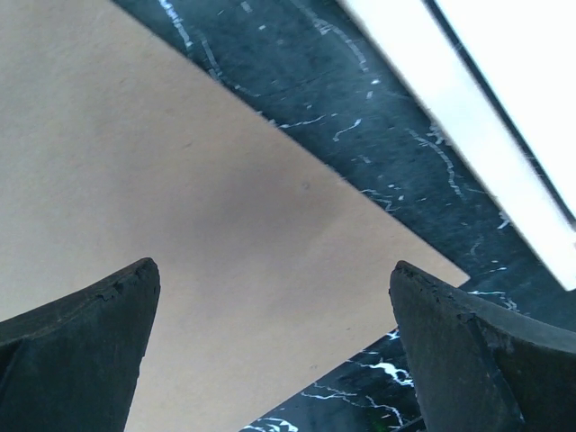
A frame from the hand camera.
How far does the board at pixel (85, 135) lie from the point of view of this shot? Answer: 6.1in
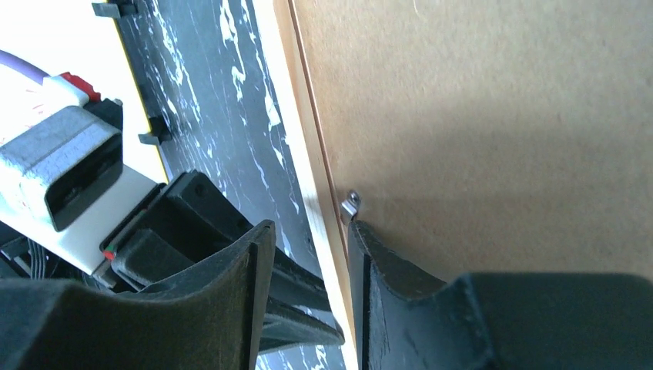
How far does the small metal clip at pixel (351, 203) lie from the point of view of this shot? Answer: 5.9in
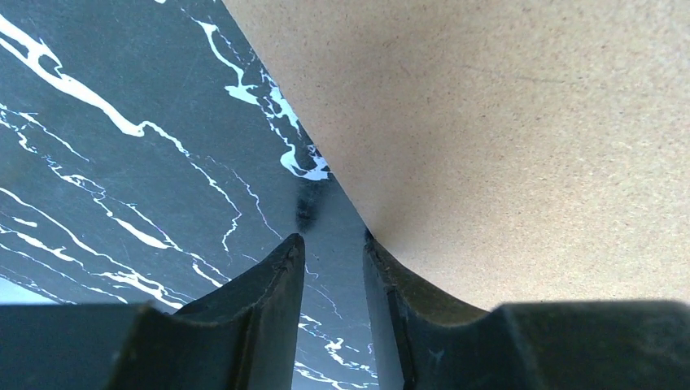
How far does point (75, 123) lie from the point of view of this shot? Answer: 4.8in
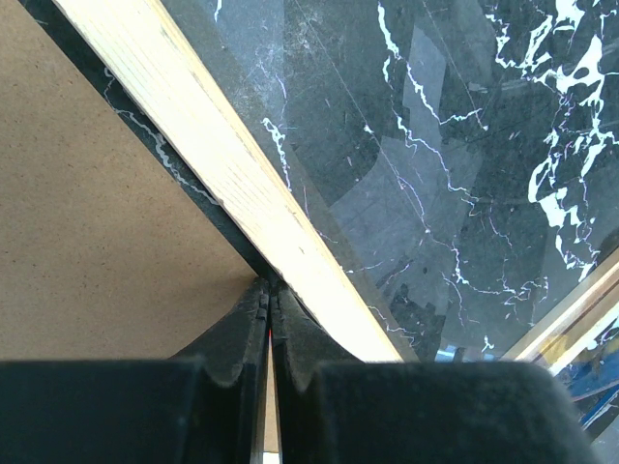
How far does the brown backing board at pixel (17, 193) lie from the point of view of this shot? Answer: 3.8in
